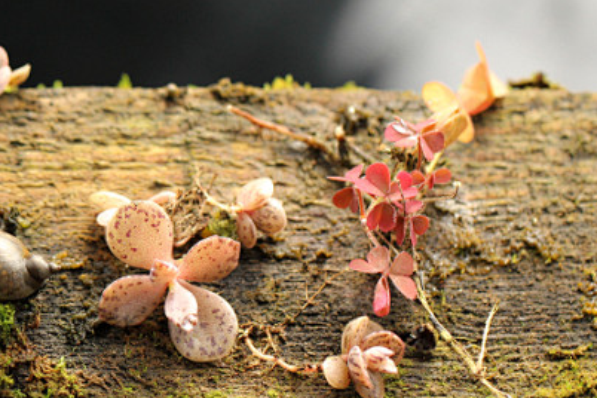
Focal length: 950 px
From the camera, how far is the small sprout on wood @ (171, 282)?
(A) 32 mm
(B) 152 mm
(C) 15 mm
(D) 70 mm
(B) 152 mm
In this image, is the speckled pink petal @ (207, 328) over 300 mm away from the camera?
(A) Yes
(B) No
(B) No
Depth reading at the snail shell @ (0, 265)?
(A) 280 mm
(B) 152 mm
(B) 152 mm
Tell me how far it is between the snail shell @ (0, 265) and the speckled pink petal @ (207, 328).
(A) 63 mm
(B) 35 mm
(B) 35 mm
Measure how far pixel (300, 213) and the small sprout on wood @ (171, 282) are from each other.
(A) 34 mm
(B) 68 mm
(A) 34 mm
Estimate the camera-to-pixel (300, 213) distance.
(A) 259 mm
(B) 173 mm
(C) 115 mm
(B) 173 mm
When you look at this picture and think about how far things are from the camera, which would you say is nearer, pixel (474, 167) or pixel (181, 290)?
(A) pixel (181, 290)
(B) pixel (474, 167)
(A) pixel (181, 290)
